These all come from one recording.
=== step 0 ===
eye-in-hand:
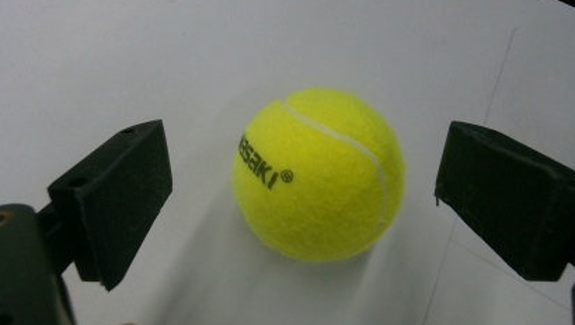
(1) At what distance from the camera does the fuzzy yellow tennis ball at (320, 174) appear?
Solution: 3.6 inches.
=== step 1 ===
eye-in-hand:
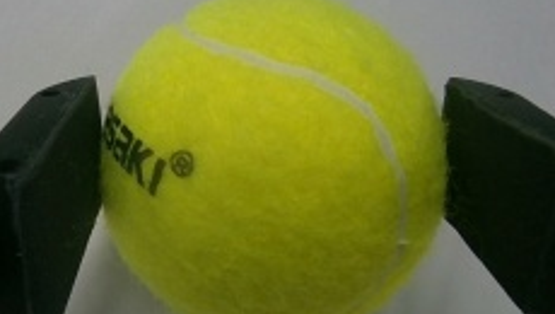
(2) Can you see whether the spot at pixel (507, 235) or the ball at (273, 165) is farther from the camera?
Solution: The spot at pixel (507, 235).
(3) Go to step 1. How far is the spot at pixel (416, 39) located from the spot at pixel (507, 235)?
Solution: 3.7 inches.
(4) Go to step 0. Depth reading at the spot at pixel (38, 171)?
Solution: 5.4 inches.
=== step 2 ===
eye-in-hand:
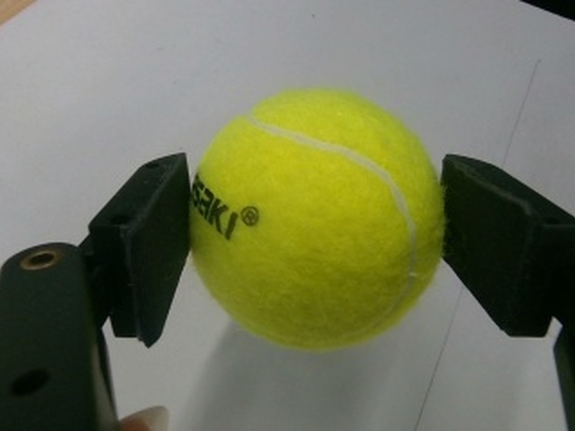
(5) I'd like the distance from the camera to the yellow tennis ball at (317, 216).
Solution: 2.6 inches.
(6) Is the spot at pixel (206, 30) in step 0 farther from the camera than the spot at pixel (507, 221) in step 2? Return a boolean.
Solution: True
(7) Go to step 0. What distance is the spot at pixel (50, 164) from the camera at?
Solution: 5.5 inches.
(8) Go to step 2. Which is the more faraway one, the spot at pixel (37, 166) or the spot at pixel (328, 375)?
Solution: The spot at pixel (37, 166).
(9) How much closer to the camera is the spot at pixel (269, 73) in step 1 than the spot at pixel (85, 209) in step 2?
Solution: 4.5 inches.
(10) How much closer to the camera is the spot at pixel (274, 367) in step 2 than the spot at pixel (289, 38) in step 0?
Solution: 1.5 inches.
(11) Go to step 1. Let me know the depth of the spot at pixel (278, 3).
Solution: 3.1 inches.
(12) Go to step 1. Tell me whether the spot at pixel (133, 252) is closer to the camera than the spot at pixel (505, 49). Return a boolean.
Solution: True
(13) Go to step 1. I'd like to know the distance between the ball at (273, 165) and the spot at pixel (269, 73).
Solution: 0.5 inches.
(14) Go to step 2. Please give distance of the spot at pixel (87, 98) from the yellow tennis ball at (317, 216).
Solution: 7.8 inches.
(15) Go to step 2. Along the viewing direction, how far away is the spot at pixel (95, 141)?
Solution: 7.9 inches.
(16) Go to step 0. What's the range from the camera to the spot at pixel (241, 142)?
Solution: 4.3 inches.
